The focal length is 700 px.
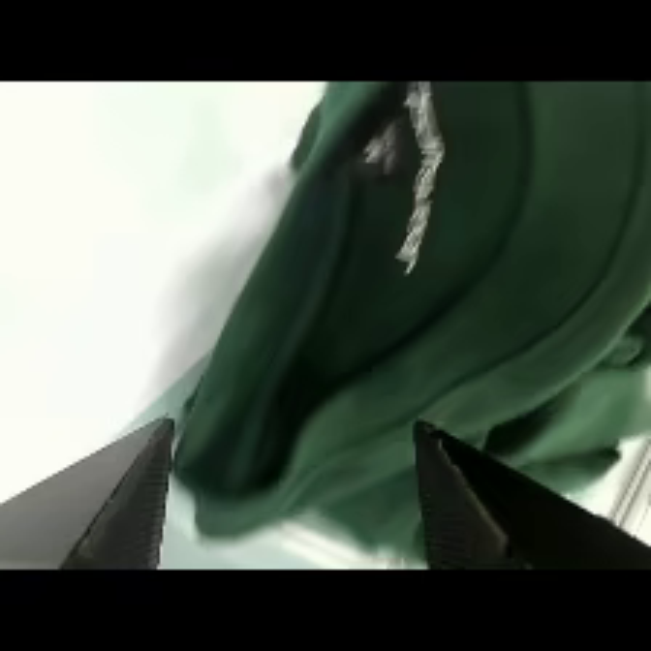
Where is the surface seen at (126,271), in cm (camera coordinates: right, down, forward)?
(-4.7, -1.7, 18.4)

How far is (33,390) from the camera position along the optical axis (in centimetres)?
16.9

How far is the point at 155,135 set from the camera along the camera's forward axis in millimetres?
186

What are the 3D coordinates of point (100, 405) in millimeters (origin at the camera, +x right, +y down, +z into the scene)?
(-53, 18, 182)

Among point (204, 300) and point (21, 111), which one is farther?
point (204, 300)

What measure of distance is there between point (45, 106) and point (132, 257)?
0.042m

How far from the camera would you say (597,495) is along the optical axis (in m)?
0.450

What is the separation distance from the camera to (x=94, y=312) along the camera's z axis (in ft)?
0.586

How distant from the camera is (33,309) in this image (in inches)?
6.55

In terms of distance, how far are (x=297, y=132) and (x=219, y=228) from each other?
45 mm

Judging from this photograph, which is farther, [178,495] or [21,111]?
[178,495]

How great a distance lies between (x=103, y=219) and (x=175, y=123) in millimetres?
35

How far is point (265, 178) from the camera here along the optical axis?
215 millimetres

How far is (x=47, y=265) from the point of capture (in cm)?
16.8

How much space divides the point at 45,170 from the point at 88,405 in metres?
0.059

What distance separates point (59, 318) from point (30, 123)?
0.046 m

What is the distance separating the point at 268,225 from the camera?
21.9 centimetres

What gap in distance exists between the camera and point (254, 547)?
0.751 ft

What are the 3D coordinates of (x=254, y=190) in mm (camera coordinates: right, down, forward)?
(-15, -45, 213)
